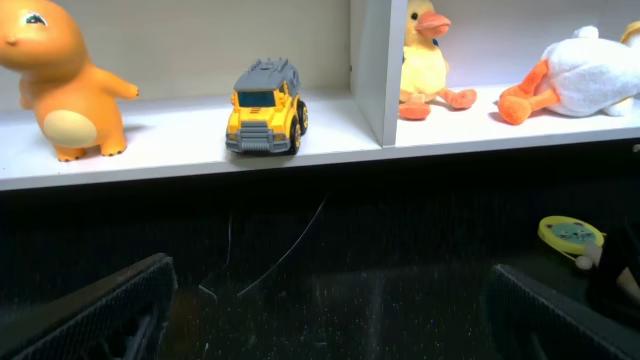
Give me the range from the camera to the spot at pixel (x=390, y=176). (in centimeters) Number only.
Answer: 42.4
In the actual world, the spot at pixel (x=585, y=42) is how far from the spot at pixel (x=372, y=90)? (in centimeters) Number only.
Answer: 20.7
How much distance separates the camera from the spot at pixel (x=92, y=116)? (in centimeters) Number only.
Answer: 29.1
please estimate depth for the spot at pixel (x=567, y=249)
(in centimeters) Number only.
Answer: 28.7
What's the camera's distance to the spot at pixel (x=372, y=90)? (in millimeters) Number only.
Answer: 317
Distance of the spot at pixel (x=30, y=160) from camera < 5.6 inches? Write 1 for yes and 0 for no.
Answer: 0
